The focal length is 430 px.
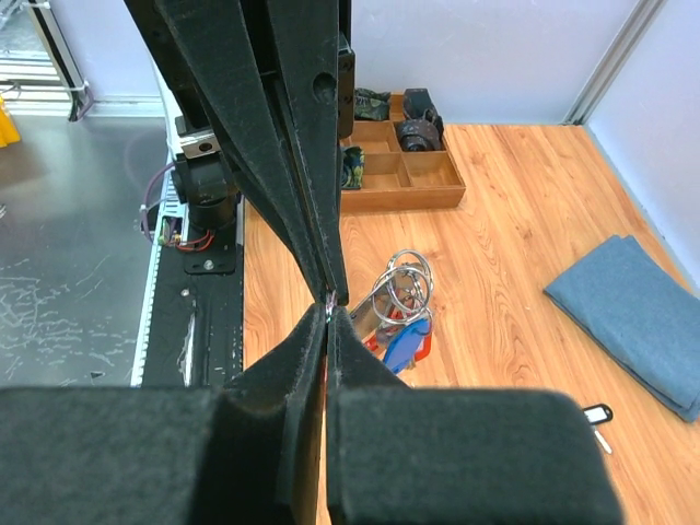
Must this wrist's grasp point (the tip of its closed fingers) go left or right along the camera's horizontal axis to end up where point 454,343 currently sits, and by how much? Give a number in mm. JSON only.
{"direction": "right", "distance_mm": 154}

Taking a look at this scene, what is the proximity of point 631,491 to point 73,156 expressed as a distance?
932mm

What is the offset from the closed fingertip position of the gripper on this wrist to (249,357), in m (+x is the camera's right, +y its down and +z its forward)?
(-0.117, 0.104, 0.392)

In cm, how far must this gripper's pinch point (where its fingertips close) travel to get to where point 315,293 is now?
1.5

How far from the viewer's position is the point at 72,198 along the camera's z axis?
65.4cm

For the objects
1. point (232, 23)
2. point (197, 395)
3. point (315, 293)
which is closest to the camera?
point (197, 395)

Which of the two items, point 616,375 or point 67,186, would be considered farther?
point 67,186

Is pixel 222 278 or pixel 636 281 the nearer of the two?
pixel 222 278

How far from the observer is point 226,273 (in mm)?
605

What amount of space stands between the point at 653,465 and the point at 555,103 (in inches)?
28.72

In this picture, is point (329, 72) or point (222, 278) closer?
point (329, 72)

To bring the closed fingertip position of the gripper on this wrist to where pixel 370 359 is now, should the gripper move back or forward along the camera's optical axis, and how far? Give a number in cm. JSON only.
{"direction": "back", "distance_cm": 5.3}

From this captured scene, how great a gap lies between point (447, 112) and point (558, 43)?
9.36 inches

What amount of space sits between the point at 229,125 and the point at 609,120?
98.2 centimetres

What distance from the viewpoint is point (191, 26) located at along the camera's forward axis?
0.12 meters

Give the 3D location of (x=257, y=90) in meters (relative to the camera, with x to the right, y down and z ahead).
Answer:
(-0.027, -0.052, 0.129)

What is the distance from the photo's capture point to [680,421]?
551 mm

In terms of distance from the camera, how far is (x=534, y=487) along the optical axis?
29 mm

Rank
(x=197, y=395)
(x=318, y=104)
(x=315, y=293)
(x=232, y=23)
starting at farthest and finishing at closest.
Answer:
(x=315, y=293)
(x=318, y=104)
(x=232, y=23)
(x=197, y=395)

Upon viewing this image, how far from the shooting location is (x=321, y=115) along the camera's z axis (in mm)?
139

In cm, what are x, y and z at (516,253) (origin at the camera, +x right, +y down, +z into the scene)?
(27.6, -1.1, 68.8)

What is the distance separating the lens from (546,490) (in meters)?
0.03

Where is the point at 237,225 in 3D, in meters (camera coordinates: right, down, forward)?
(-0.166, -0.052, 0.652)

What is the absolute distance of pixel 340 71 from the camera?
148 mm

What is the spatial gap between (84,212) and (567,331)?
0.74m

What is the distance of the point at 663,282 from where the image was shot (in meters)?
0.66

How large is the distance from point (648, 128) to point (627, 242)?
254 mm
